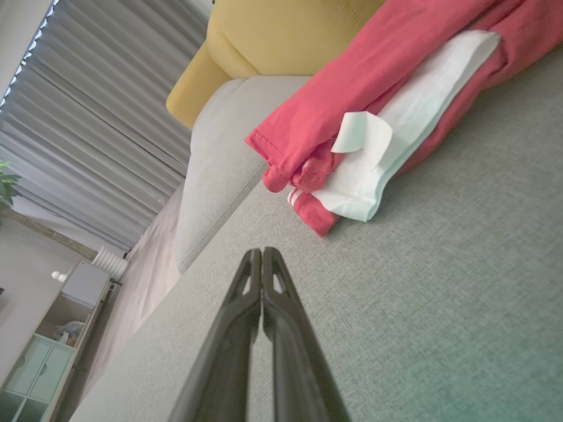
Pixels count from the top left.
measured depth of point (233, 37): 4.3 feet.
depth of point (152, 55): 10.3 feet.
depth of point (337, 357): 0.5 feet.
